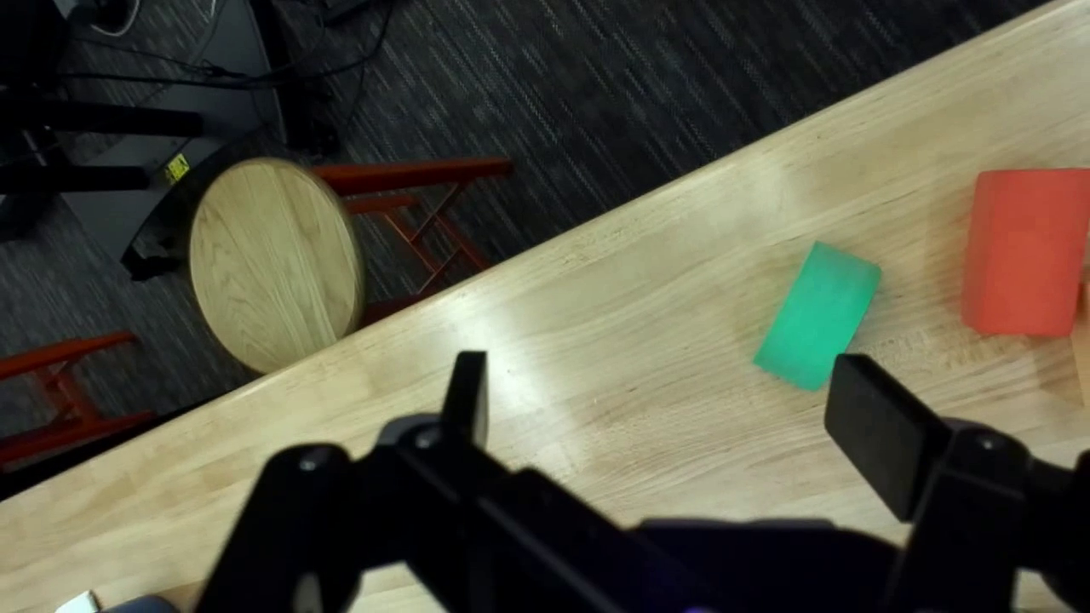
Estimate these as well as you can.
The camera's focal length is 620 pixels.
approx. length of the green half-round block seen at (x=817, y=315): 0.076 m
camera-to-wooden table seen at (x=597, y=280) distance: 0.404 m
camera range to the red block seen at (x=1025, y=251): 0.285 m
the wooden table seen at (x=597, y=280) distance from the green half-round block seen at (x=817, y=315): 0.136 m
